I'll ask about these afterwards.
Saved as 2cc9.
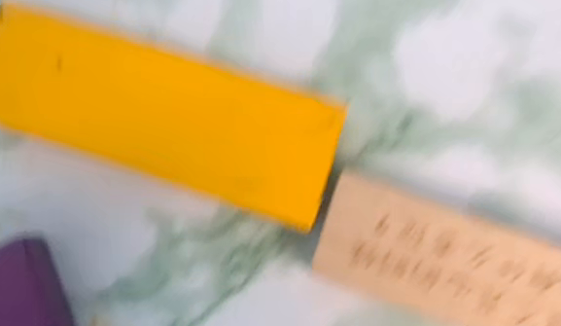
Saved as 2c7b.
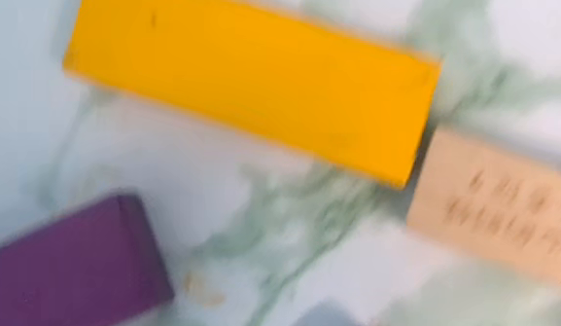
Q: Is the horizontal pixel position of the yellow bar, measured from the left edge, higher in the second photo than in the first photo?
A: yes
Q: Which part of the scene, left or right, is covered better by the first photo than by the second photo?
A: right
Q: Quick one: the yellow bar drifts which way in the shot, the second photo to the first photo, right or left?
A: left
